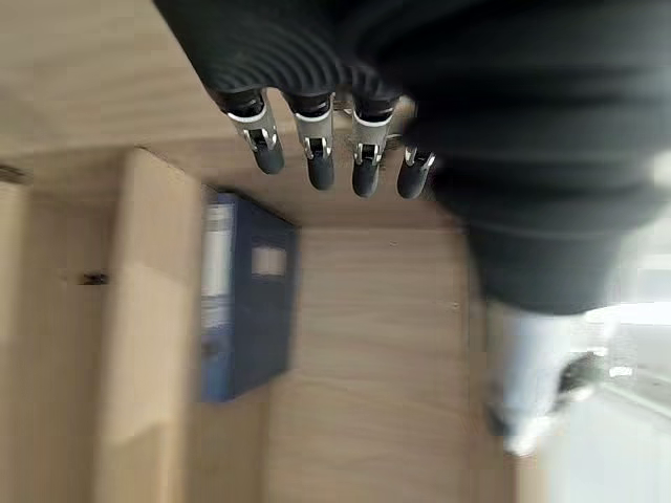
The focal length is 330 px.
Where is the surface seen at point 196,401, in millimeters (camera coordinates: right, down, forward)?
(-180, 163, 406)

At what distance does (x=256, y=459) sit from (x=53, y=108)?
542 mm

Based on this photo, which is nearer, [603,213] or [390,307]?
[603,213]

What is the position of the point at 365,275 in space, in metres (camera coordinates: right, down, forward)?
(0.044, 0.011, 0.634)

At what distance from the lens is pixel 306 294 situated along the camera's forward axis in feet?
2.155

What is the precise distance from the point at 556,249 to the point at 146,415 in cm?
40.9

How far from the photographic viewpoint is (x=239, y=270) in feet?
1.498

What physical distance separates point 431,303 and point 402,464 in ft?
0.950

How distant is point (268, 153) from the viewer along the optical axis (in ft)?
0.549

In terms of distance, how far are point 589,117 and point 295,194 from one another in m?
0.431

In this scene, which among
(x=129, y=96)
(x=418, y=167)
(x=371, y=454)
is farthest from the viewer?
(x=371, y=454)

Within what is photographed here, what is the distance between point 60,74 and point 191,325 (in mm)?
276

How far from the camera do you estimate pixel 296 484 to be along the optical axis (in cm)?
62.6

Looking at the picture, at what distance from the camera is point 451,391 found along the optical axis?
1.915 ft

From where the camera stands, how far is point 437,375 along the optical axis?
1.940ft

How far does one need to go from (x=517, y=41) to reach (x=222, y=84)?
69 millimetres

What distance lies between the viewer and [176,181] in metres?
0.392

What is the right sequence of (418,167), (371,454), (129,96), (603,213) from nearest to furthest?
(603,213), (418,167), (129,96), (371,454)

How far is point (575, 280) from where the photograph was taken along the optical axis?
8.3 centimetres

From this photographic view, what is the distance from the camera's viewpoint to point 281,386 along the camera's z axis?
2.126 ft

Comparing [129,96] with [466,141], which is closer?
[466,141]

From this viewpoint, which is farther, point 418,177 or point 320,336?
point 320,336

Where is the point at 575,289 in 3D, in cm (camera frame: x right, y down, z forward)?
(5.9, 0.5, 8.4)
